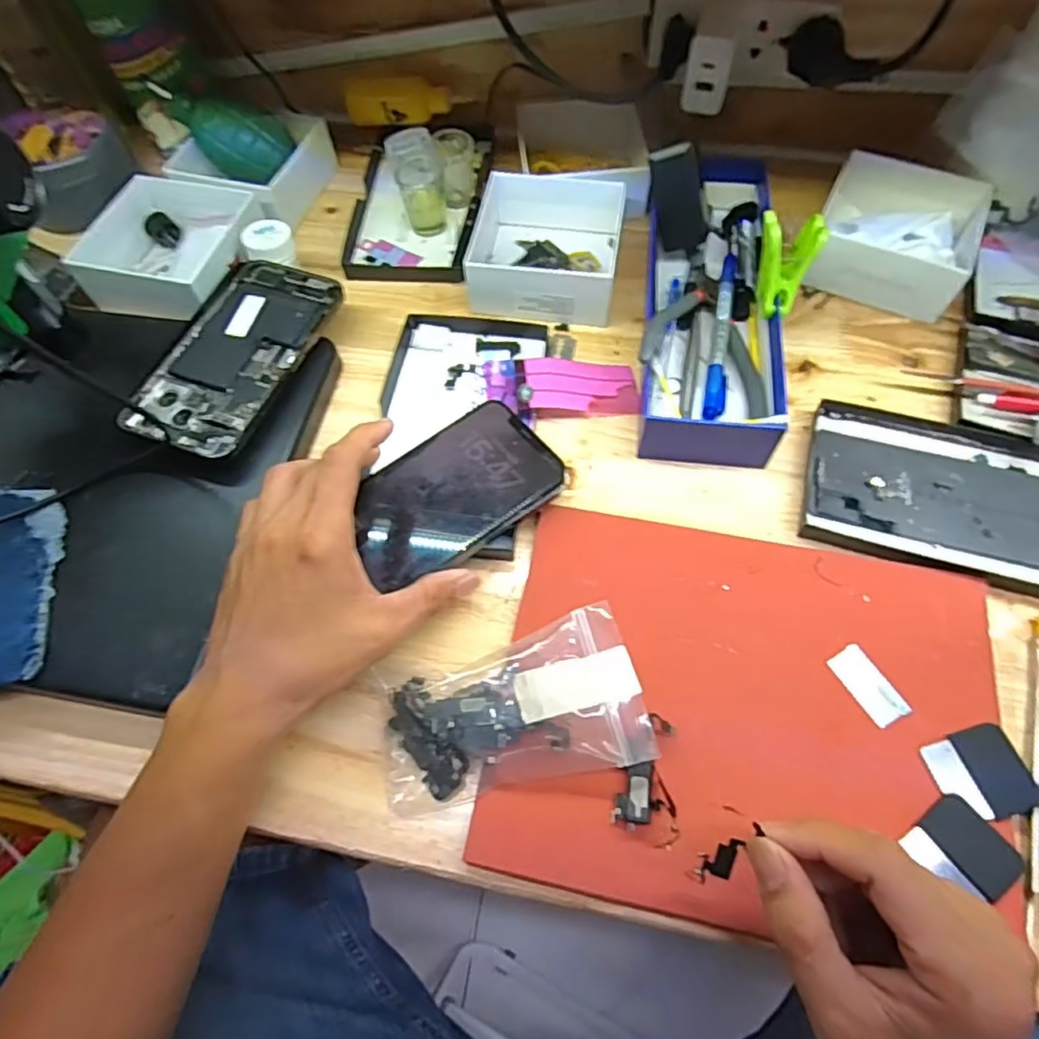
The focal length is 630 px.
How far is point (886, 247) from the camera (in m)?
0.443
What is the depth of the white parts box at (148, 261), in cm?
48.3
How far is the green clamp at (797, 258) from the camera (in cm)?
39.8
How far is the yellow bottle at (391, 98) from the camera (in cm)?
54.4
